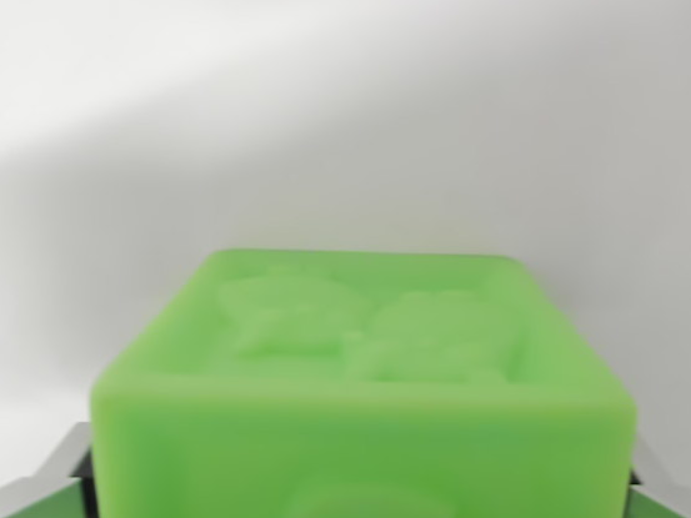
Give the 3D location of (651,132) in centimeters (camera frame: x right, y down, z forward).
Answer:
(5.0, -2.1, 10.3)

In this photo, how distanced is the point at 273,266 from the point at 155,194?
0.024 meters

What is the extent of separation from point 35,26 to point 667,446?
132mm

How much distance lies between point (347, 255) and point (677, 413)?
0.068 metres

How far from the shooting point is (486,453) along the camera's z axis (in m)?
0.069

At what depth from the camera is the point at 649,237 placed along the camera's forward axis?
0.107 m

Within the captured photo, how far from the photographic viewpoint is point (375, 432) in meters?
0.069

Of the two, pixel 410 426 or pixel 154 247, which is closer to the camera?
pixel 410 426

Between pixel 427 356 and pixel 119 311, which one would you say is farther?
pixel 119 311

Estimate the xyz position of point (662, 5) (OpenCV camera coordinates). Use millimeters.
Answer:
(49, -39, 98)

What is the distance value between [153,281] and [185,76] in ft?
0.117

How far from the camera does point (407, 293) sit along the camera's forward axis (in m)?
0.097

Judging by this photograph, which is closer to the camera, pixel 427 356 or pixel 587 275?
pixel 427 356

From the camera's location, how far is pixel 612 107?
0.102 metres

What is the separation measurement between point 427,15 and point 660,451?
90 mm

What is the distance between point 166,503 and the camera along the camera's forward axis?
7.2cm

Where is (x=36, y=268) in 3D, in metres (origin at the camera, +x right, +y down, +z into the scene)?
(-0.054, 0.002, 0.114)

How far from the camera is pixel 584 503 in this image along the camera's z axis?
0.071 m

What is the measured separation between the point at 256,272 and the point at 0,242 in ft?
0.153

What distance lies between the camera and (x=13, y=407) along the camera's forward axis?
0.399 ft

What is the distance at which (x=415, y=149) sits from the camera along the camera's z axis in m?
0.105
